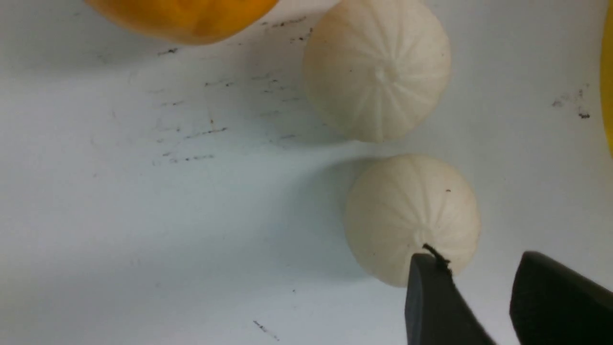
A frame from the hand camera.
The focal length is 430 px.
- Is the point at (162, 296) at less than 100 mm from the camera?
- No
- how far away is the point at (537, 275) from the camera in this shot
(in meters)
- 0.10 m
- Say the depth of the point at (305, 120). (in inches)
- 7 in
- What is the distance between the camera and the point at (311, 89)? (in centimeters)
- 15 cm
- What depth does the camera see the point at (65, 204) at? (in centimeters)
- 18 cm
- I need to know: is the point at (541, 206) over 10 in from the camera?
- No
